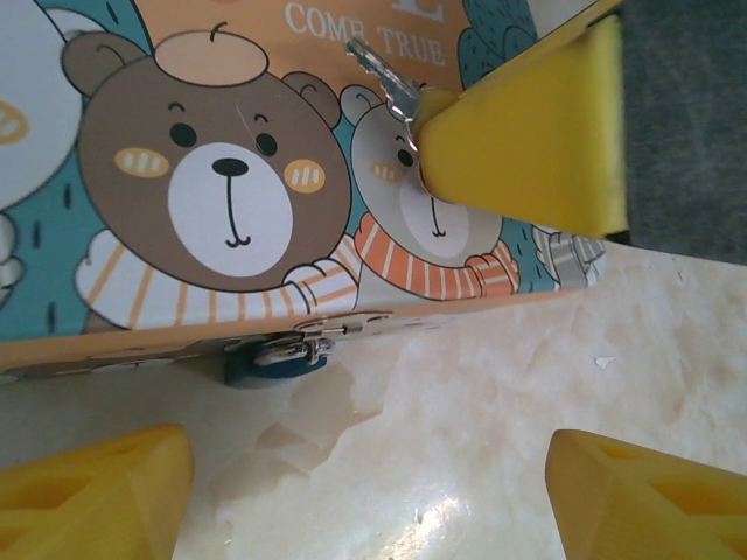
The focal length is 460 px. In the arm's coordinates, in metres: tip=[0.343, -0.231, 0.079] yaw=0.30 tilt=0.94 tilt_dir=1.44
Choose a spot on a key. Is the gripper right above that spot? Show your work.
Key: pixel (382, 77)
Where the gripper would land: (270, 454)
Gap right in the image: about -0.010 m, after correcting for the viewing angle (in raw pixels, the point is right of the landing spot)
Gap up in the image: about 0.076 m
Image right, in the arm's axes = (cos(yaw), sin(yaw)) = (cos(0.30), sin(0.30)) = (0.955, 0.296)
Image up, in the arm's axes = (-sin(yaw), cos(yaw)) = (-0.296, 0.955)
Move = gap right * image right + gap up * image up = -0.010 * (0.955, 0.296) + 0.076 * (-0.296, 0.955) = (-0.032, 0.070) m
New position = tip + move = (0.343, -0.231) + (-0.032, 0.070) = (0.311, -0.161) m
Distance to move = sqrt((-0.032)^2 + 0.070^2) = 0.077 m
Lined up (within 0.02 m)? 0.077 >= 0.02, so no
